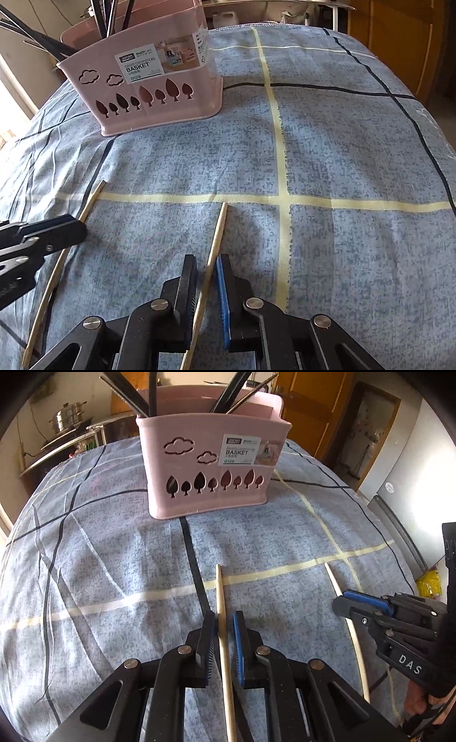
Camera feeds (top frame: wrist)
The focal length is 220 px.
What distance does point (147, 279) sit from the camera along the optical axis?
0.12 metres

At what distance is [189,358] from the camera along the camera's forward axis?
0.09 metres

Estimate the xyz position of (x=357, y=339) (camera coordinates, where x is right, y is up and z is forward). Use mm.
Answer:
(77, -83, 84)

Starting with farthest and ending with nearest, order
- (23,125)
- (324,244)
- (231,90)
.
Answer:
1. (23,125)
2. (231,90)
3. (324,244)

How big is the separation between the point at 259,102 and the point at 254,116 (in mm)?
26

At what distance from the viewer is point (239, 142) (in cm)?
17.9

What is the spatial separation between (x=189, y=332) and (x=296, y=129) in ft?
0.55

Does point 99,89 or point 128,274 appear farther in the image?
point 99,89

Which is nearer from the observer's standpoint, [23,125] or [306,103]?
[306,103]

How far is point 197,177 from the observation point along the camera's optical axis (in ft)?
0.54

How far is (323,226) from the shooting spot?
0.416 feet

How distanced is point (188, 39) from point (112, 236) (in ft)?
0.55

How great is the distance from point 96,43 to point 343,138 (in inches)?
8.97

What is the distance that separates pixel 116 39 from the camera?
0.14 m

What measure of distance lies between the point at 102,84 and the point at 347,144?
0.760 ft

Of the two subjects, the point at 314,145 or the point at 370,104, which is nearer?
the point at 314,145

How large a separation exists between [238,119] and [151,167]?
0.09 metres

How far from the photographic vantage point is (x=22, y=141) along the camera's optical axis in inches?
11.88

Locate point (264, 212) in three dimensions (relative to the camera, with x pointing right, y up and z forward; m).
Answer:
(0.024, -0.017, 0.138)

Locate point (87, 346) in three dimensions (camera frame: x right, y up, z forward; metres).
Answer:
(-0.043, -0.050, 0.044)

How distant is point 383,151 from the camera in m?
0.15

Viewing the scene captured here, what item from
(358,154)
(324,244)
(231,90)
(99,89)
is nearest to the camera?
(324,244)

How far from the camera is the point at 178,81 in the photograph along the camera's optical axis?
183 millimetres
